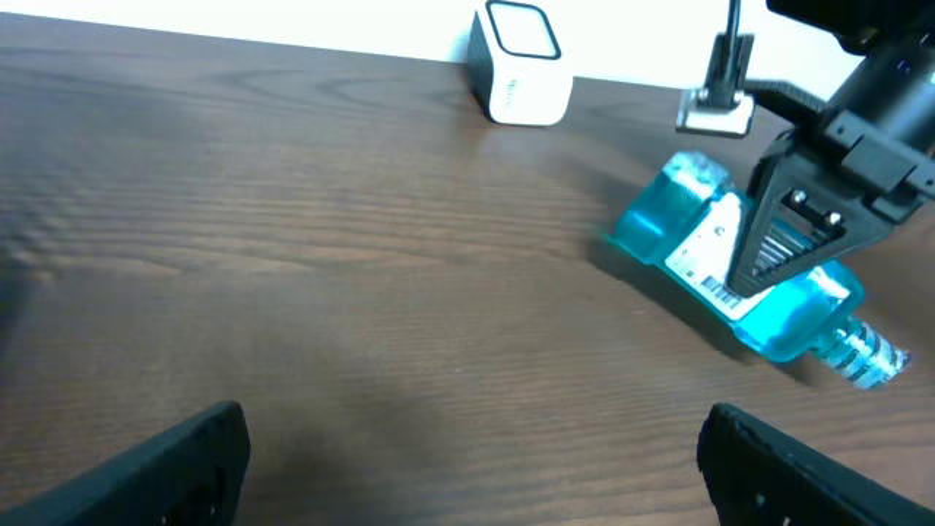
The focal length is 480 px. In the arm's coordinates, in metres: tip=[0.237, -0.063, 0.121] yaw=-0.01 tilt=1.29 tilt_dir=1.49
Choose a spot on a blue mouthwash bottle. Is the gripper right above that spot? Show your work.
Blue mouthwash bottle: pixel (677, 228)
Spot straight below the gripper: below the image
Gap right in the image: about 0.143 m
Gap up in the image: about 0.180 m
Image right, in the arm's axes = (cos(yaw), sin(yaw)) = (cos(-0.01), sin(-0.01)) = (1.000, -0.010)
Image up, in the arm's axes = (-sin(yaw), cos(yaw)) = (0.010, 1.000)
Move = gap right * image right + gap up * image up = 0.143 * (1.000, -0.010) + 0.180 * (0.010, 1.000) = (0.145, 0.179) m
Target = tip + move = (0.237, -0.063) + (0.145, 0.179) = (0.382, 0.116) m
Length of the move = sqrt(0.145^2 + 0.179^2) = 0.230 m
Lined up (within 0.02 m)? 0.230 >= 0.02, so no
